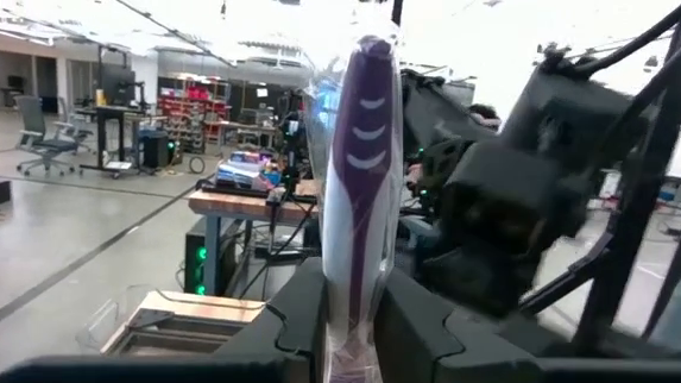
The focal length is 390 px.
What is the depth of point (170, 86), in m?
5.465
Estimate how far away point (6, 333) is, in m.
2.006
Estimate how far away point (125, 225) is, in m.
3.731
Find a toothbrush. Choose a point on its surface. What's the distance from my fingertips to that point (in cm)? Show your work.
Where the fingertips would meet: at (347, 284), depth ≈ 11.0 cm
Toothbrush: at (360, 198), depth ≈ 7.8 cm
Ahead = object depth − fingertip depth = 7.8 − 11.0 = -3.2 cm
Right of the fingertips ≈ 0.0 cm
Down from the fingertips ≈ -2.3 cm
Straight-line distance = √(ahead² + right² + down²) = √((-3.2)² + 0.0² + (-2.3)²) = 3.9 cm
